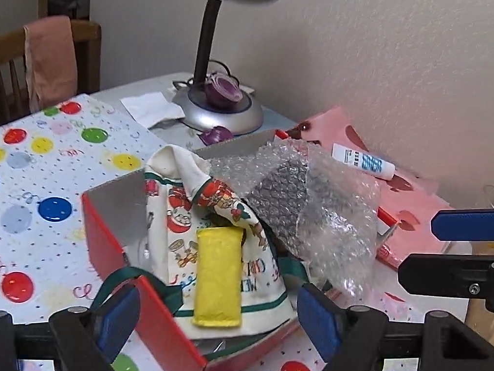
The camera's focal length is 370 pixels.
- Does the yellow sponge at (218, 269) stretch wider than 2 cm?
- yes
- How long is the yellow sponge at (218, 269) from one end to the other? [centimeters] Answer in a sentence.
- Physically, the yellow sponge at (218, 269) is about 9.2 cm in length.
- What depth would a depth sensor at the camera report for the red cardboard box? [centimeters] Answer in a sentence.
- The red cardboard box is at a depth of 38.6 cm.
- What distance separates the red cardboard box at (113, 207) from the yellow sponge at (218, 269)? [centimeters] Answer in a sentence.
- A straight line from the red cardboard box at (113, 207) to the yellow sponge at (218, 269) would be 13.9 cm long.
